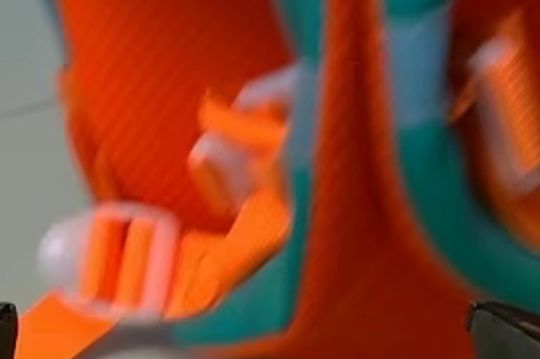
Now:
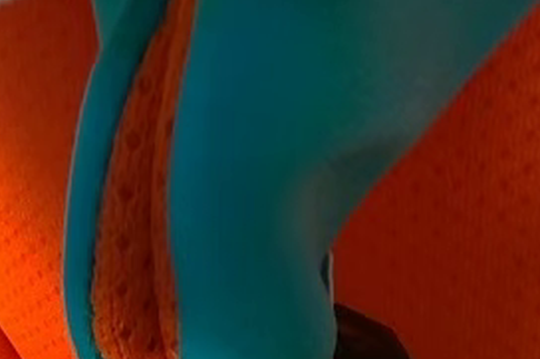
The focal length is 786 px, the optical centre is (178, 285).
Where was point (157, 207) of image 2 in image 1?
moved
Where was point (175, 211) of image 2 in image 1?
moved
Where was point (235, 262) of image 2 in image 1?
moved
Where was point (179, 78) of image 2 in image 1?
moved
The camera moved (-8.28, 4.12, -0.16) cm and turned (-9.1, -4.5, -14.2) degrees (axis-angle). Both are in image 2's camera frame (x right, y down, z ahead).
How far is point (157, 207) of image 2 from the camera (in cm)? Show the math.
Match in image 1: it moved, so can't triangulate
Depth by eye ≈ 6.6 cm
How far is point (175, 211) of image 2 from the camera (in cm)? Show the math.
Match in image 1: it moved, so can't triangulate
Depth by eye ≈ 6.6 cm
